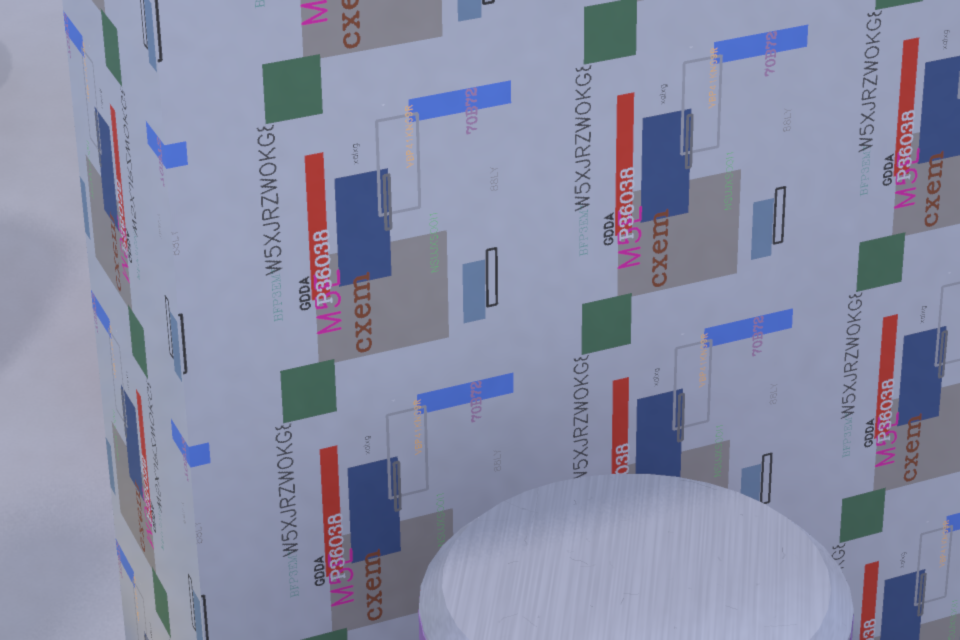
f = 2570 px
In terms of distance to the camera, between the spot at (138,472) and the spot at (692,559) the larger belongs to the spot at (138,472).
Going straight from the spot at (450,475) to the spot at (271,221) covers 3 inches.
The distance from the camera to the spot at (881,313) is 20 inches.
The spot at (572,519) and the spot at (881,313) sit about 4 inches from each other.
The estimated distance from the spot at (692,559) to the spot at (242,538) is 3 inches.
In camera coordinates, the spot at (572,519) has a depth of 18 inches.
